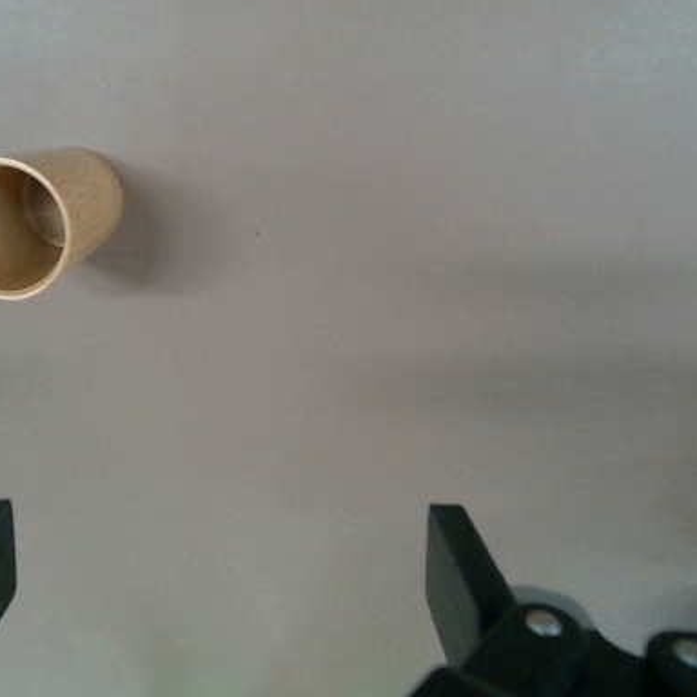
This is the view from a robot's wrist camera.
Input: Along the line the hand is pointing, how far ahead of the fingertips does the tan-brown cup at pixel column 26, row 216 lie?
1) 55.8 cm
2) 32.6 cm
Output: 2) 32.6 cm
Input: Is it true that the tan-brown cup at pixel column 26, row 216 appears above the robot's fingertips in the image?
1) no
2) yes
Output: 2) yes
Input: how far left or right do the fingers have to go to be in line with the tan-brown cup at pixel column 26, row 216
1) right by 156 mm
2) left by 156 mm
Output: 2) left by 156 mm
